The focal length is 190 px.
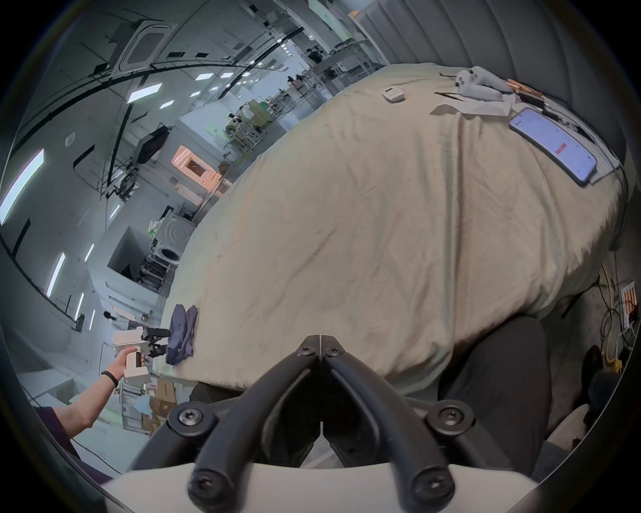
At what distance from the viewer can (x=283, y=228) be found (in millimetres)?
388

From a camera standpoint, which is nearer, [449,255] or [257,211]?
[449,255]

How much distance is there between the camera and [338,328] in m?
0.209

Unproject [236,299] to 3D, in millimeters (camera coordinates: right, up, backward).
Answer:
(-181, -92, -377)

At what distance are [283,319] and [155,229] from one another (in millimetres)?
3171

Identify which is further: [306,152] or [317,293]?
[306,152]

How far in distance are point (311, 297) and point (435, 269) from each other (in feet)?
0.532

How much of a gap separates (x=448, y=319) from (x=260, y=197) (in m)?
0.584

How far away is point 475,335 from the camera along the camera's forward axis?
12.1cm

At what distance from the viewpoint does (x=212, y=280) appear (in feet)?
1.721

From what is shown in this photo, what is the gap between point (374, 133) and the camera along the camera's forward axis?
35.5 cm

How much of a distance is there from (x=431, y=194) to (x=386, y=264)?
11.2cm

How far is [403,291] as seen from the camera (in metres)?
0.183

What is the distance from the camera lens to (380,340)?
0.172 meters

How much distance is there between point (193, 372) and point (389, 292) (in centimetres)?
53.9

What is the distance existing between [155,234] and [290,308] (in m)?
3.011

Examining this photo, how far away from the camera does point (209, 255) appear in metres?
0.663

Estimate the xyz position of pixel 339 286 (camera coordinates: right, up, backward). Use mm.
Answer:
(24, -37, -239)

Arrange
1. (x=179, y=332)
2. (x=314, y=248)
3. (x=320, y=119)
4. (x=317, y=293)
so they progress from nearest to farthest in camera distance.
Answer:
(x=317, y=293)
(x=314, y=248)
(x=179, y=332)
(x=320, y=119)

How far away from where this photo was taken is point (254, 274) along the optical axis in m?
0.376

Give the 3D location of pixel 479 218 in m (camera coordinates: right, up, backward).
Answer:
(0.172, 0.041, -0.156)

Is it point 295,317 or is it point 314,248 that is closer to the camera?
point 295,317

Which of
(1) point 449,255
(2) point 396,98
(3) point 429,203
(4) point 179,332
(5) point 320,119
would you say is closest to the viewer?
(1) point 449,255
